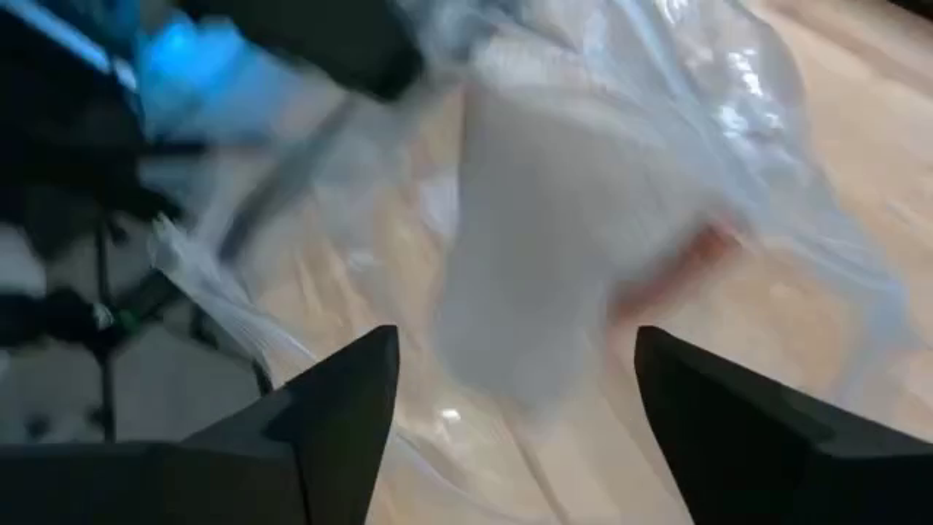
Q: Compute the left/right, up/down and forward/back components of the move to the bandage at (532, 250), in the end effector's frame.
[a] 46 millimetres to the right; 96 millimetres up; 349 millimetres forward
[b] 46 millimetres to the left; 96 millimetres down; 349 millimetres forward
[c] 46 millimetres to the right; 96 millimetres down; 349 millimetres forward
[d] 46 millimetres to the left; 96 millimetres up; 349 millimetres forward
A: c
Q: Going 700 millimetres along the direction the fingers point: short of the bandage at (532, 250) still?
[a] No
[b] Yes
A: a
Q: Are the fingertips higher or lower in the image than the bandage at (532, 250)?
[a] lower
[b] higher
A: a
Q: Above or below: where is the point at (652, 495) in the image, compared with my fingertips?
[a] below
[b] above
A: a
